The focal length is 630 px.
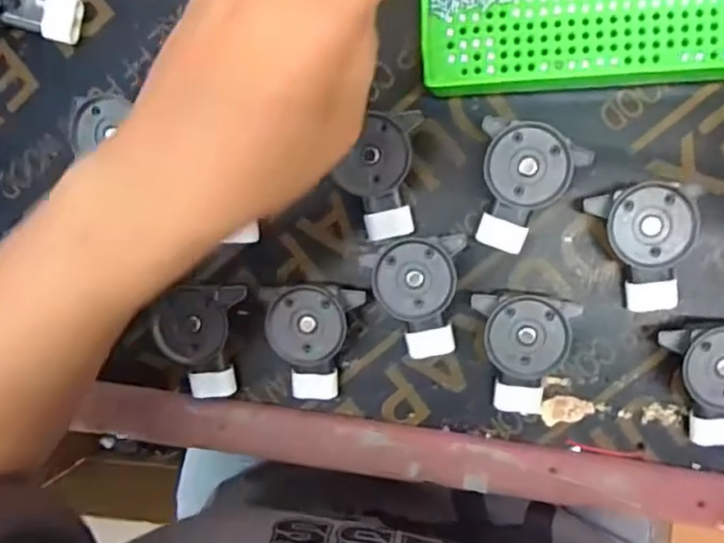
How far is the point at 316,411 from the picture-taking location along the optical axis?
36.6 centimetres

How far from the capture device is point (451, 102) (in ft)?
1.115

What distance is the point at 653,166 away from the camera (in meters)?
0.325

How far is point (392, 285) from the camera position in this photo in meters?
0.330

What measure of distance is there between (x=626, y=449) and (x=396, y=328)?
0.476ft

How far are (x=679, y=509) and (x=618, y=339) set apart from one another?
9.7 centimetres

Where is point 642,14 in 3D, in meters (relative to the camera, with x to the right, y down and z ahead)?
(0.143, -0.131, 0.310)

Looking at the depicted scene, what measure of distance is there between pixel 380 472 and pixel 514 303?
0.406 feet

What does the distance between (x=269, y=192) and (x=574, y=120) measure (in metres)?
0.190

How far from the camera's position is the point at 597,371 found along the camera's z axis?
0.338m

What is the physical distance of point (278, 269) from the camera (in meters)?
0.368

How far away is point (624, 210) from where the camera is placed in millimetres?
304

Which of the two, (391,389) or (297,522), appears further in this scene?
(391,389)

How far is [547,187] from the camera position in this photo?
1.016 feet

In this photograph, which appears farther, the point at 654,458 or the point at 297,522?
the point at 654,458

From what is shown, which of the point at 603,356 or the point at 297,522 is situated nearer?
the point at 297,522

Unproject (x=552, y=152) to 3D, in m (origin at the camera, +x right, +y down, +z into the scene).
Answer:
(0.096, -0.060, 0.308)

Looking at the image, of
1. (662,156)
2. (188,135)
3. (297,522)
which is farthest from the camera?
(662,156)

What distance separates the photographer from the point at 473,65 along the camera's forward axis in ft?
1.079

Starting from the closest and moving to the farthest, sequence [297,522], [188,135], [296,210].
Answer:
[188,135]
[297,522]
[296,210]

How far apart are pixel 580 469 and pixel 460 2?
0.259 m

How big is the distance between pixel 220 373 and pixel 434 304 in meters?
0.133

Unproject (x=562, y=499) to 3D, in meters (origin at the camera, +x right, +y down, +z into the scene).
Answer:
(0.110, 0.125, 0.336)
